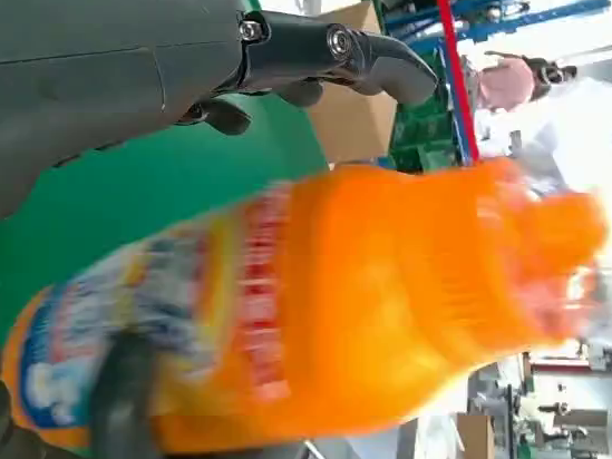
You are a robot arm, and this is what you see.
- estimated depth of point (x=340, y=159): 960mm.
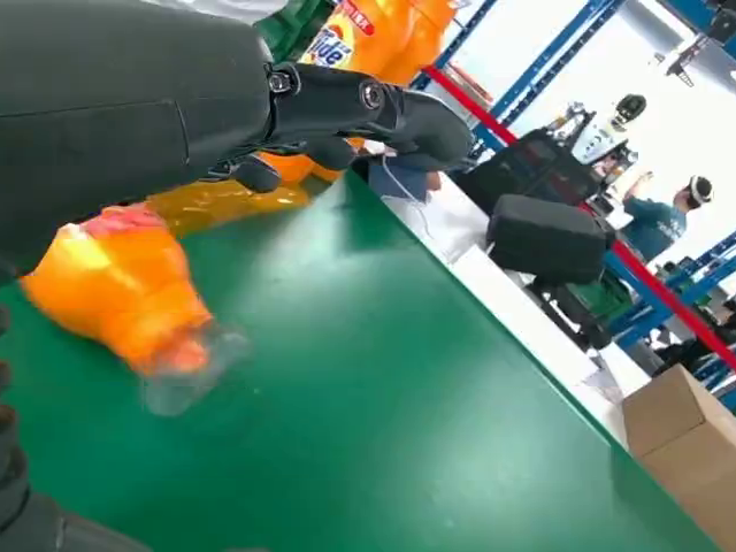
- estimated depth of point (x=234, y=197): 499mm.
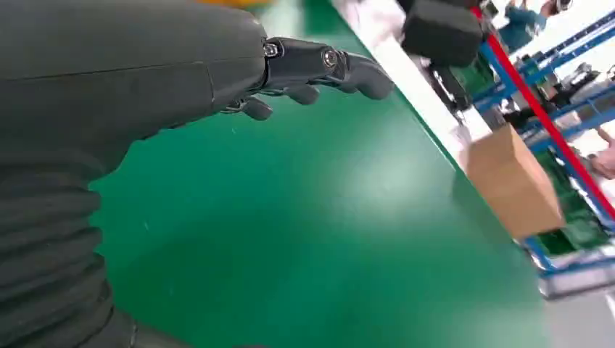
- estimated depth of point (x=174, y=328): 233mm.
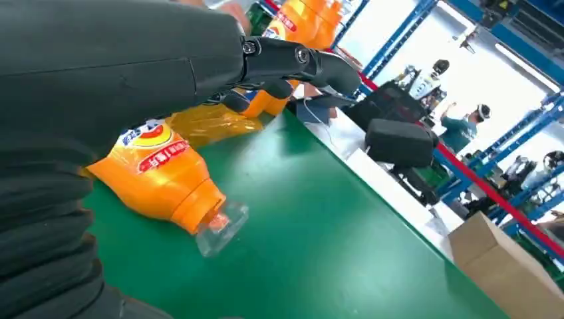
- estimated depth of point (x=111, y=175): 270mm.
